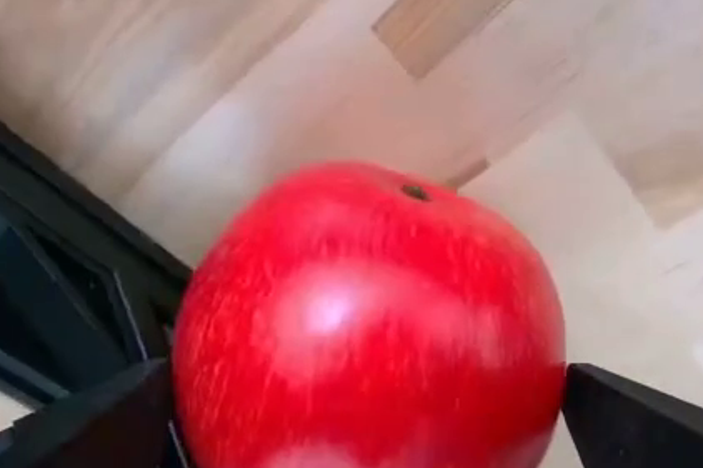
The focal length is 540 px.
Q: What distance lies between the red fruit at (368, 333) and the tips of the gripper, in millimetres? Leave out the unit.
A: 23
